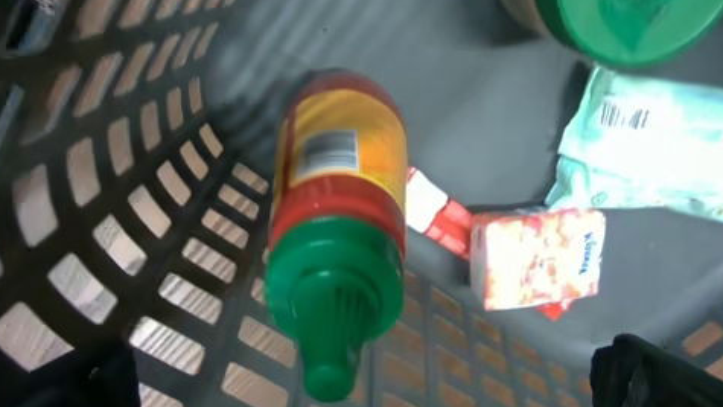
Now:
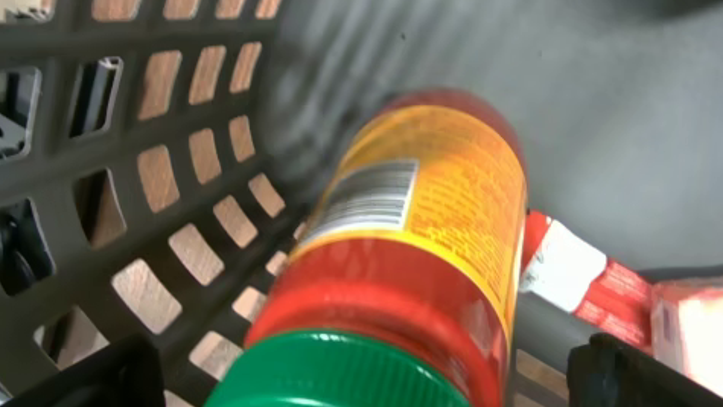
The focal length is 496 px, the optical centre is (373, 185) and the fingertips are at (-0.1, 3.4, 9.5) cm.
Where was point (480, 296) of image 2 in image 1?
[398, 208]
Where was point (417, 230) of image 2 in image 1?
[366, 172]
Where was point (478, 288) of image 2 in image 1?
[397, 204]
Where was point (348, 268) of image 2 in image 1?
[337, 190]
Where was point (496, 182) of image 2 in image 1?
[396, 146]
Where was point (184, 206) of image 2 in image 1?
[164, 146]
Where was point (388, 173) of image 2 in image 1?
[340, 137]
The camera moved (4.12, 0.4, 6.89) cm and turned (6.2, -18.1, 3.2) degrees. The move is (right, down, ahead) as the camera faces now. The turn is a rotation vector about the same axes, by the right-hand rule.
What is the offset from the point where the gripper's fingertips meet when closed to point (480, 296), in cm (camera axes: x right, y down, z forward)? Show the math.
Match in image 1: (398, 208)
Lens distortion: small
Without the rotation = (398, 208) rotated by (-6.2, 18.1, -3.2) degrees = (568, 260)
Parallax in x = 568 - 480 = 88 px
Pixels from centre = 568 - 373 = 195 px
Depth = (focal length × move right - pixels from centre × move ahead) / parallax = (496 × 4.12 - 195 × 6.89) / 88 = (2043.52 - 1343.55) / 88 = 699.97 / 88 = 8.0 cm
Right of the camera = (x - centre x) × depth / focal length = (480 - 373) × 8.0 / 496 = 1.7 cm
Down from the camera = (y - centre y) × depth / focal length = (296 - 185) × 8.0 / 496 = 1.8 cm
From the fingertips = (right, down, depth) - fingertips = (1.7, 1.8, 8.0) - (-0.1, 3.4, 9.5) = (1.8, -1.6, -1.5) cm
Would the fingertips close on that exact spot? no
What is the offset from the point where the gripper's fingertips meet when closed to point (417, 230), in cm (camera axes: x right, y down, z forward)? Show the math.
Match in image 1: (366, 172)
Lens distortion: small
Without the rotation = (366, 172) rotated by (-6.2, 18.1, -3.2) degrees = (529, 223)
Parallax in x = 529 - 417 = 112 px
Pixels from centre = 529 - 373 = 156 px
Depth = (focal length × move right - pixels from centre × move ahead) / parallax = (496 × 4.12 - 156 × 6.89) / 112 = (2043.52 - 1074.84) / 112 = 968.68 / 112 = 8.6 cm
Right of the camera = (x - centre x) × depth / focal length = (417 - 373) × 8.6 / 496 = 0.8 cm
Down from the camera = (y - centre y) × depth / focal length = (230 - 185) × 8.6 / 496 = 0.8 cm
From the fingertips = (right, down, depth) - fingertips = (0.8, 0.8, 8.6) - (-0.1, 3.4, 9.5) = (0.9, -2.6, -0.9) cm
Would the fingertips close on that exact spot? no
